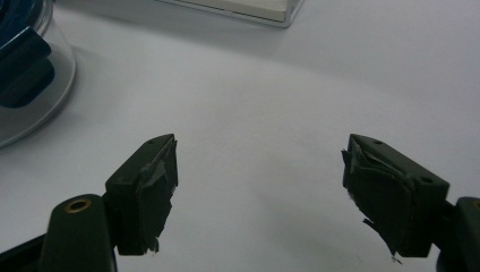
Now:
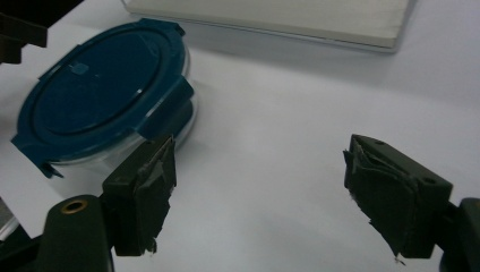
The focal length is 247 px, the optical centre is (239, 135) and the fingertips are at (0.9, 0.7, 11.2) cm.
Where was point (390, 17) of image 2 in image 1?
out of view
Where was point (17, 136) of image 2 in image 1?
out of view
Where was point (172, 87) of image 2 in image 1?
[14, 39]
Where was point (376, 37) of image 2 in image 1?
[268, 10]
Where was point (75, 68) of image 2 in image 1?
out of view
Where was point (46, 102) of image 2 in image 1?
out of view
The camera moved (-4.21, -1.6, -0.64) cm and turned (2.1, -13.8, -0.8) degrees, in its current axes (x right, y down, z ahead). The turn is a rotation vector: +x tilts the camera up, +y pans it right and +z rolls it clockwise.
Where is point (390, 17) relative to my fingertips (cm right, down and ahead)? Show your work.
Match in image 1: out of view, so can't triangulate
Estimated depth ~ 22.5 cm
Right of the camera ~ 13.9 cm
Down from the camera ~ -10.9 cm
Offset = (right, down, depth) - fingertips = (13.9, -10.9, 22.5) - (0.9, 0.7, 11.2) = (13.0, -11.6, 11.3) cm
Between the fingers? no
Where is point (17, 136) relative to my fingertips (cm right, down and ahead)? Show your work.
Match in image 1: out of view, so can't triangulate
Estimated depth ~ 18.3 cm
Right of the camera ~ -16.6 cm
Down from the camera ~ 0.1 cm
Offset = (right, down, depth) - fingertips = (-16.6, 0.1, 18.3) - (0.9, 0.7, 11.2) = (-17.5, -0.6, 7.1) cm
Between the fingers? no
